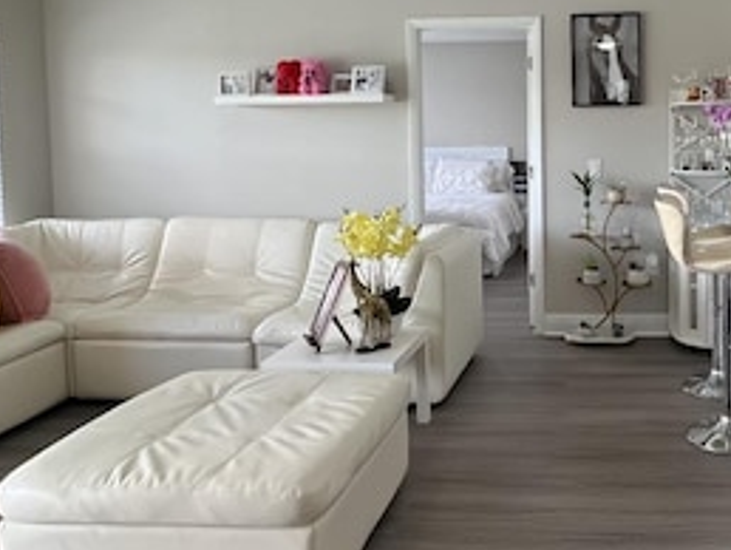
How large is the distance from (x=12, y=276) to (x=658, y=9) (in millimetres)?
3733

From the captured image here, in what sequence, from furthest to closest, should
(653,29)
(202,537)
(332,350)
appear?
(653,29), (332,350), (202,537)

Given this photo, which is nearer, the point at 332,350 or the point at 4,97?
the point at 332,350

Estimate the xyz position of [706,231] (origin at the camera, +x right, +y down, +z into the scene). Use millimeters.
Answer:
(1500, -182, 3193)

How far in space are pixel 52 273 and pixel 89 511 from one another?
115 inches

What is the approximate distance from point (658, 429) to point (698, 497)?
2.09 feet

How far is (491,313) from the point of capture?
560cm

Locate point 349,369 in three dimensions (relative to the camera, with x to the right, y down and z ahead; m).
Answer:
(-0.02, 0.36, 3.29)

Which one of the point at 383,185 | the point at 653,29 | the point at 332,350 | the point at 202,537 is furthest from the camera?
the point at 383,185

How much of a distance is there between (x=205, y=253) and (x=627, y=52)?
2.78 m

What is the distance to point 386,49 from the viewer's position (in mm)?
5051

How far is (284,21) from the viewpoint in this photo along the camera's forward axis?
524 cm

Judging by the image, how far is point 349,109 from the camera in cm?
522

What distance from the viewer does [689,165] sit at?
4.43 m

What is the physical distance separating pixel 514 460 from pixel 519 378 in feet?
3.37

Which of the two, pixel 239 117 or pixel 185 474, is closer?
pixel 185 474

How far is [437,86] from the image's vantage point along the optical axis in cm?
837

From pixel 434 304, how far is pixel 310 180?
6.21 ft

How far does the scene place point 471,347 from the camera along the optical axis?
436 cm

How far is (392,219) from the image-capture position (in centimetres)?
337

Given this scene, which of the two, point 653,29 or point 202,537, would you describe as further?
point 653,29

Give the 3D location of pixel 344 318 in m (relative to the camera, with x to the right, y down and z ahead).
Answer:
(-0.05, 0.17, 3.53)

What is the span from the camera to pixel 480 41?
8009 millimetres
